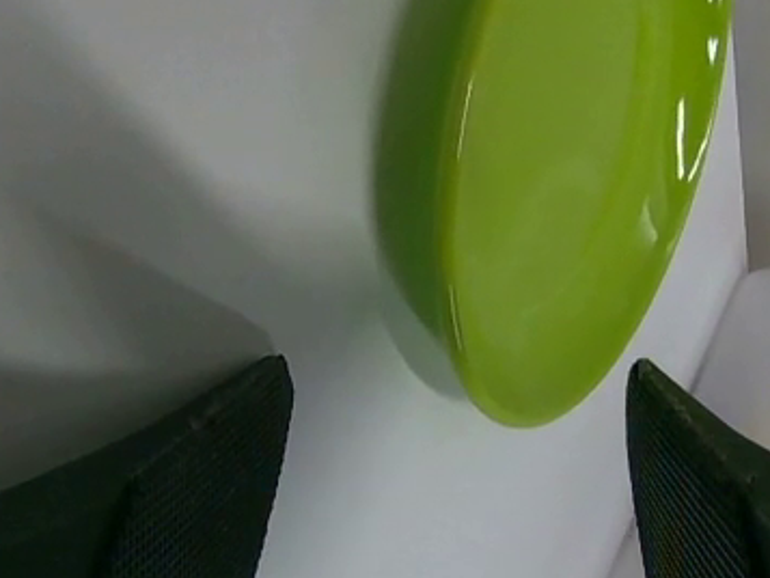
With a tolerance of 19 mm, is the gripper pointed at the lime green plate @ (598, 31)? No
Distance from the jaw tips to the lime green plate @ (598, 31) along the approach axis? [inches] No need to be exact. Approximately 4 in
